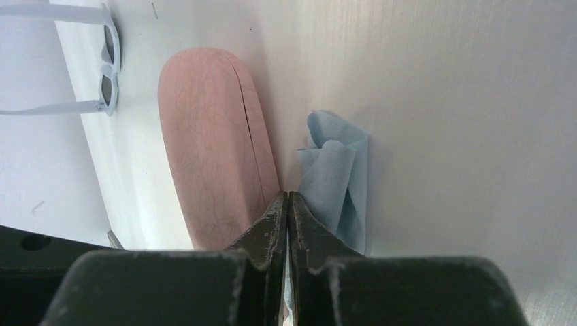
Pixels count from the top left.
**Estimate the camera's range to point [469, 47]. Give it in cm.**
8.0 centimetres from the camera.

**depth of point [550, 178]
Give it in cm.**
It's roughly 7.5 centimetres from the lens.

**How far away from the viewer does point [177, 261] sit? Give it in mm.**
It's about 34 millimetres away.

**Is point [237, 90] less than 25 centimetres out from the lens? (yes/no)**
Yes

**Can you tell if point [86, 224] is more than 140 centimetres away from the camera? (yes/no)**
No

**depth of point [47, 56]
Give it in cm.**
Its depth is about 58.4 centimetres.

